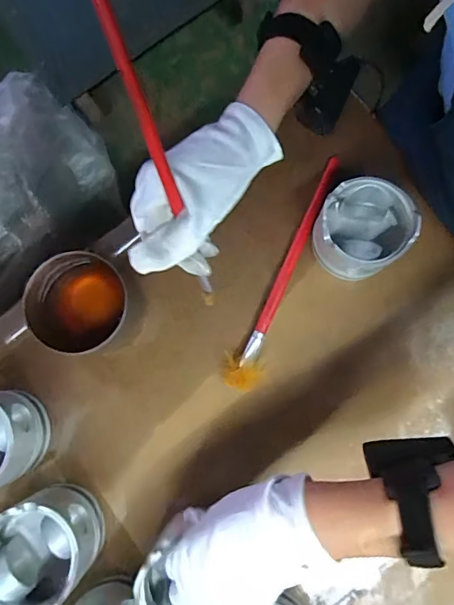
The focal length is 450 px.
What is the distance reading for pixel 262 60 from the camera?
1.122 feet

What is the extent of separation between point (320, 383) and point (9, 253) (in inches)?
40.86

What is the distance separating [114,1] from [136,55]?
22.7cm

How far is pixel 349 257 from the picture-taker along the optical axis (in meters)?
0.432

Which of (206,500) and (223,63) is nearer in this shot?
(206,500)

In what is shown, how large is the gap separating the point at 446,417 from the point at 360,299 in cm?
15.5

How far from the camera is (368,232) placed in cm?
48.6

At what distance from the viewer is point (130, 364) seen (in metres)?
0.502

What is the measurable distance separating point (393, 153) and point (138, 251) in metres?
0.358

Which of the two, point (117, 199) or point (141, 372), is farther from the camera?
point (117, 199)

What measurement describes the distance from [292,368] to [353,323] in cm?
8.5

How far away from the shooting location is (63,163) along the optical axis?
4.427 feet

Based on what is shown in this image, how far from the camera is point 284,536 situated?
339 millimetres

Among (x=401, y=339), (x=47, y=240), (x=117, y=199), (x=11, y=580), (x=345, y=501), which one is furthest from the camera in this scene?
(x=117, y=199)

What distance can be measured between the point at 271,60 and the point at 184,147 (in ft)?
0.334

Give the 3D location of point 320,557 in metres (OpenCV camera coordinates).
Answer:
(0.069, 0.187, 0.338)

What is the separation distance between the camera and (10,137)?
1243 mm

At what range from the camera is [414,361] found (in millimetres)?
490

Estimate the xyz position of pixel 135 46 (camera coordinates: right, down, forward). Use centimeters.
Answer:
(-29.7, -82.9, 140.5)

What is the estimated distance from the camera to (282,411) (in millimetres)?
502

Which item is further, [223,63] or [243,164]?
[223,63]

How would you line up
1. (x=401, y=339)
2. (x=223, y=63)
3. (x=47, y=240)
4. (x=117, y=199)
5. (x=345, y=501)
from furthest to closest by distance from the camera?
(x=223, y=63) > (x=117, y=199) > (x=47, y=240) > (x=401, y=339) > (x=345, y=501)

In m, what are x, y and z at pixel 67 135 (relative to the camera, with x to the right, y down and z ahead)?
(-0.490, -0.516, 1.360)
